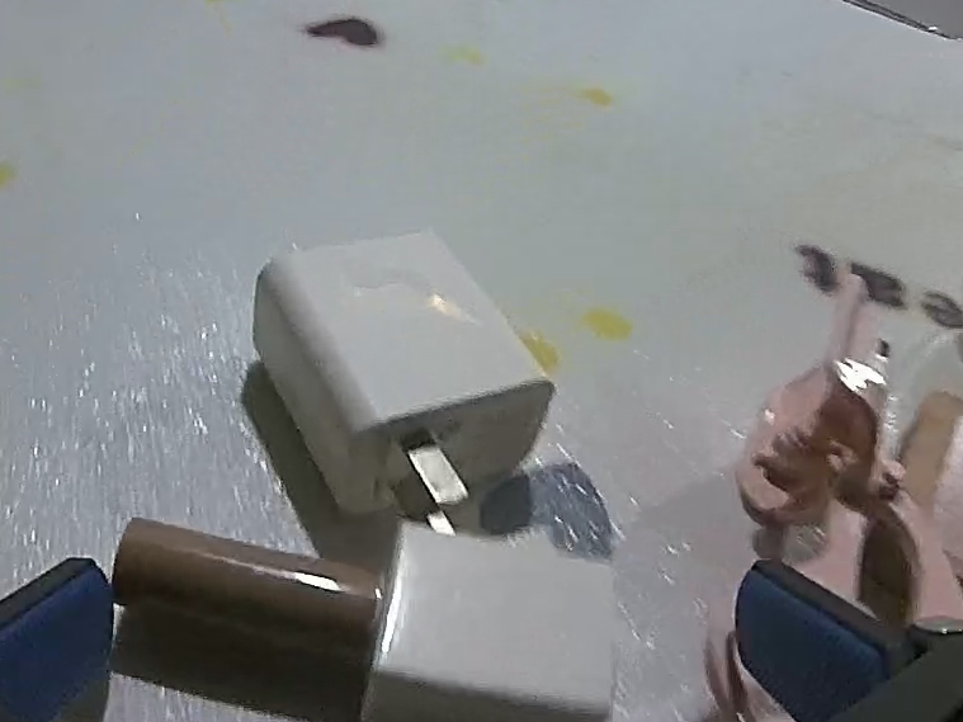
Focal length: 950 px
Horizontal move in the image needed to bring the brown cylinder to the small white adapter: right.
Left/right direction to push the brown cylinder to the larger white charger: right.
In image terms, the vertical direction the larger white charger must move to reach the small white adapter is down.
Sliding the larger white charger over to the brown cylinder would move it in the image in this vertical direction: down.
